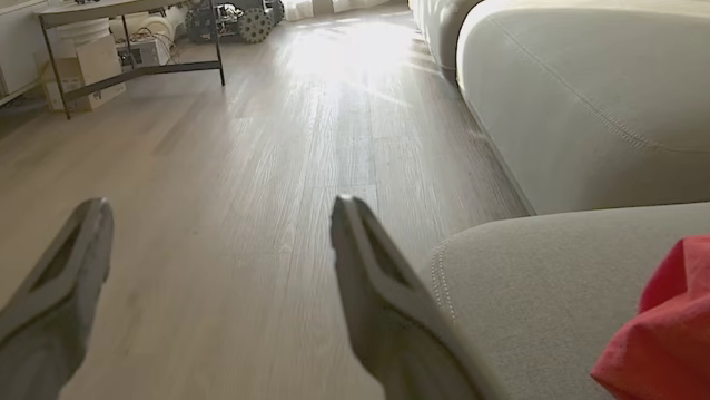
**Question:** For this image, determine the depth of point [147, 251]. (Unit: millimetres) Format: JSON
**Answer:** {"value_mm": 1221}

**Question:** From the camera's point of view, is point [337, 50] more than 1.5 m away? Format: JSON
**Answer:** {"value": true}

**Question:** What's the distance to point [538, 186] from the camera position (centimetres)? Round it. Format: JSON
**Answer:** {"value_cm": 102}

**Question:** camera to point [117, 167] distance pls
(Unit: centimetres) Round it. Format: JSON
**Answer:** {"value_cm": 168}

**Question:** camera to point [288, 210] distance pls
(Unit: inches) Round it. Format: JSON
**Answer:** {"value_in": 53}

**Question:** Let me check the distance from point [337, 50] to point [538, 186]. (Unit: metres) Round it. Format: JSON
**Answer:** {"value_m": 1.88}

